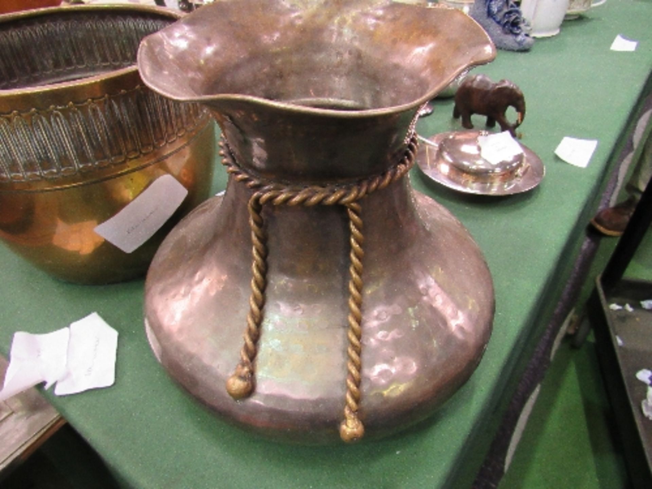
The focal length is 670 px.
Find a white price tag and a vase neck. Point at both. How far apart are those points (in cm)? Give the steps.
White price tag: pixel (143, 214), depth: about 65.0 cm
Vase neck: pixel (313, 141), depth: about 44.9 cm
Offset across the image: about 17.4 cm
Depth offset = 65.0 - 44.9 = 20.1 cm
Straight-line distance = sqrt(offset across the image^2 + depth offset^2) = sqrt(17.4^2 + 20.1^2) = 26.6 cm
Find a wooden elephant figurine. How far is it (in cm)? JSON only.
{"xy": [489, 102], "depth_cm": 96.0}
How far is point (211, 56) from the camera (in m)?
0.51
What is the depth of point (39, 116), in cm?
54.9
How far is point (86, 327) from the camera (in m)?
0.67
